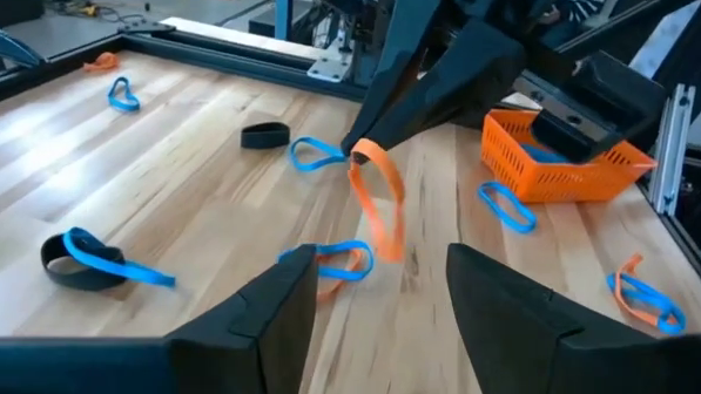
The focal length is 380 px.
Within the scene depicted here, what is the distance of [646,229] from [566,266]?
136 millimetres

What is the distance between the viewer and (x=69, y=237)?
0.242 m

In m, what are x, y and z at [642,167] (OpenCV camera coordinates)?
(0.298, -0.031, 0.382)

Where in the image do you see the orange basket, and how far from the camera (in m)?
(550, 179), 0.373 m

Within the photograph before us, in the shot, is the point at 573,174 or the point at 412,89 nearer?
the point at 412,89

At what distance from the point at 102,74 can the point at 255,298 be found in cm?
54.5

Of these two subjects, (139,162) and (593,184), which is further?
(593,184)

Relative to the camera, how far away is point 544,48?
16.6 cm

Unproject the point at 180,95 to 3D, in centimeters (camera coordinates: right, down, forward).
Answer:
(-21.3, -12.7, 47.4)

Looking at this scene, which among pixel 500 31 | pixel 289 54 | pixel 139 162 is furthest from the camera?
pixel 289 54

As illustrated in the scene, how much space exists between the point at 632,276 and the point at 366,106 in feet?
0.999

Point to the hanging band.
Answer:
(378, 205)

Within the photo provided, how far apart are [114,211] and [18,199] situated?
2.95 inches

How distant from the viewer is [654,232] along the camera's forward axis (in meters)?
0.388

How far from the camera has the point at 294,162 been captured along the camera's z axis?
1.291ft

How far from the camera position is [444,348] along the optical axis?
0.824ft

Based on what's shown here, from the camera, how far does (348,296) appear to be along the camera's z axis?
27.5 centimetres

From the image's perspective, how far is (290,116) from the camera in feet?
1.545

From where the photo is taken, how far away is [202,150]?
1.275 feet
